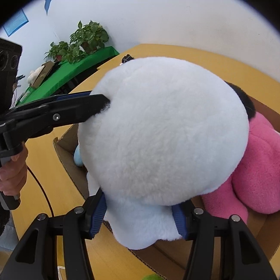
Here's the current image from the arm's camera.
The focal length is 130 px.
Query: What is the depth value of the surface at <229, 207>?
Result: Roughly 149 millimetres
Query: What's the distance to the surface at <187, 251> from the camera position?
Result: Roughly 155 millimetres
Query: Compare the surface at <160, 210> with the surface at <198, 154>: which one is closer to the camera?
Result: The surface at <198, 154>
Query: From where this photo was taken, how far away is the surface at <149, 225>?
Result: Roughly 102 millimetres
